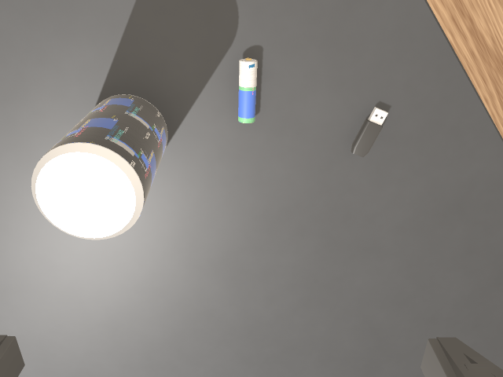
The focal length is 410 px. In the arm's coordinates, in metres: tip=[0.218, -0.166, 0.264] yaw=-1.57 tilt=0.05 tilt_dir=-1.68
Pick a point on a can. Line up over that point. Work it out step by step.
Can: at (102, 169)
Spot straight below the gripper: (226, 87)
Offset right in the image ≈ -0.072 m
Offset up in the image ≈ -0.019 m
Image right, in the arm's axes = (cos(yaw), sin(yaw)) = (cos(-1.57), sin(-1.57)) = (0.001, -1.000)
Image up, in the arm's axes = (-sin(yaw), cos(yaw)) = (1.000, 0.001)
Move = offset right * image right + offset up * image up = -0.072 * (0.001, -1.000) + (-0.019) * (1.000, 0.001) = (-0.019, 0.072) m
Goal = tip + move = (0.218, -0.166) + (-0.019, 0.072) = (0.199, -0.094) m
Distance to move = sqrt((-0.019)^2 + 0.072^2) = 0.074 m
Lined up before moving (within 0.02 m)? 0.074 >= 0.02, so no
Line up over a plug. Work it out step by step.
Plug: at (368, 133)
Spot straight below the gripper: (226, 87)
Offset right in the image ≈ 0.122 m
Offset up in the image ≈ -0.038 m
Image right, in the arm's axes = (cos(yaw), sin(yaw)) = (cos(-1.57), sin(-1.57)) = (0.001, -1.000)
Image up, in the arm's axes = (-sin(yaw), cos(yaw)) = (1.000, 0.001)
Move = offset right * image right + offset up * image up = 0.122 * (0.001, -1.000) + (-0.038) * (1.000, 0.001) = (-0.038, -0.122) m
Goal = tip + move = (0.218, -0.166) + (-0.038, -0.122) = (0.180, -0.288) m
Distance to move = sqrt((-0.038)^2 + (-0.122)^2) = 0.128 m
Lined up before moving (within 0.02 m)? 0.128 >= 0.02, so no
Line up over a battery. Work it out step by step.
Battery: at (247, 90)
Spot straight below the gripper: (226, 87)
Offset right in the image ≈ 0.016 m
Offset up in the image ≈ 0.001 m
Image right, in the arm's axes = (cos(yaw), sin(yaw)) = (cos(-1.57), sin(-1.57)) = (0.001, -1.000)
Image up, in the arm's axes = (-sin(yaw), cos(yaw)) = (1.000, 0.001)
Move = offset right * image right + offset up * image up = 0.016 * (0.001, -1.000) + 0.001 * (1.000, 0.001) = (0.001, -0.016) m
Goal = tip + move = (0.218, -0.166) + (0.001, -0.016) = (0.219, -0.182) m
Distance to move = sqrt(0.001^2 + (-0.016)^2) = 0.016 m
Lined up before moving (within 0.02 m)? 0.016 < 0.02, so yes
